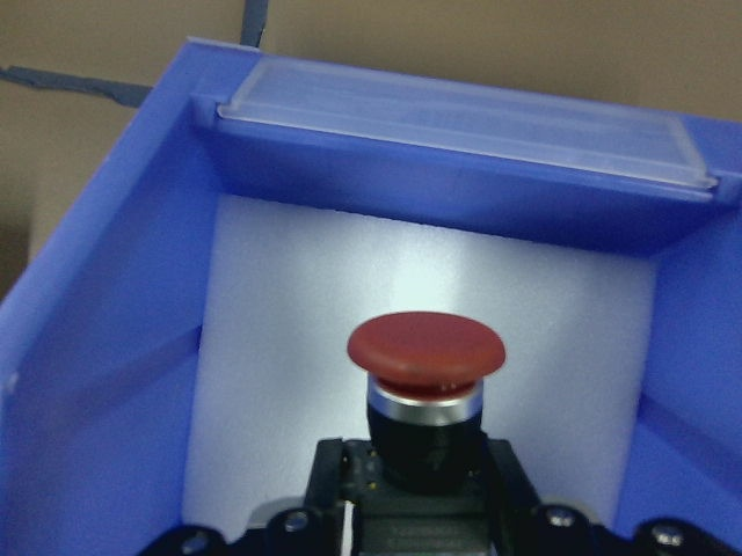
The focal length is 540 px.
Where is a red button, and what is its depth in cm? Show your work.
Position in the image: (421, 353)
Edge pixels: (349, 355), (504, 355)
Size in pixels = 504 − 349 = 155 px
True size ≈ 3.9 cm
Depth = focal length × true size ÷ size in pixels = 540 × 3.9 ÷ 155 = 13.6 cm
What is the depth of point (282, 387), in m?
0.214
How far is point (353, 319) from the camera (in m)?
0.212
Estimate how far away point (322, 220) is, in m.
0.209
